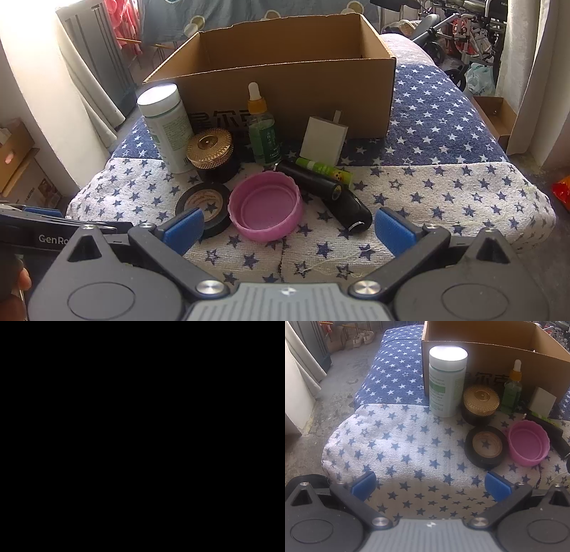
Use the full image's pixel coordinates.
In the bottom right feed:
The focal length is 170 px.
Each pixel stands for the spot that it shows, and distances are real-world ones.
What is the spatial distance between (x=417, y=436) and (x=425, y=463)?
47mm

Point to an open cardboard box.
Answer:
[496,350]

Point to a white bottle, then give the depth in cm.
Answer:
[447,381], 21.3 cm

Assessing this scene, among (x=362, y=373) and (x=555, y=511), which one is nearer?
(x=555, y=511)

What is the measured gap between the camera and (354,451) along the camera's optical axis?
23.9cm

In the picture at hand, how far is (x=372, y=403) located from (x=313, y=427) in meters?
0.881

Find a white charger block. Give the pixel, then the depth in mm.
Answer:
(542,402), 249 mm

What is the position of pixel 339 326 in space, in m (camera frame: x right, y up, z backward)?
(-1.032, 1.284, -1.464)

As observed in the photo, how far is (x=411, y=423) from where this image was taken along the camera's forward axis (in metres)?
0.269

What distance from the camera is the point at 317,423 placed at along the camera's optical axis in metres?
0.926

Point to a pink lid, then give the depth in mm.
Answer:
(528,445), 231 mm

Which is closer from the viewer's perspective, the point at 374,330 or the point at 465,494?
the point at 465,494

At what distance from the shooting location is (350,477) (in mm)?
227

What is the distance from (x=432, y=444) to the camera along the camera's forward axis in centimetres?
24.7

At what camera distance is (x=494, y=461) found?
0.217 metres

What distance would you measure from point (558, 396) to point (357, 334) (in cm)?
197.0

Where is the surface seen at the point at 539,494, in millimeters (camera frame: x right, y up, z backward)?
(63, -33, -76)

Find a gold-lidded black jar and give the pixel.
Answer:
(480, 404)

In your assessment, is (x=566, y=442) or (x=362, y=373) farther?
(x=362, y=373)

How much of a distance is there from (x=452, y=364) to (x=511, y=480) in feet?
0.567

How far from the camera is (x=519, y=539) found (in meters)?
0.045

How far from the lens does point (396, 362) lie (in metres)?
0.377

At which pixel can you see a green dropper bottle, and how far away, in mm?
(511, 388), 240 mm
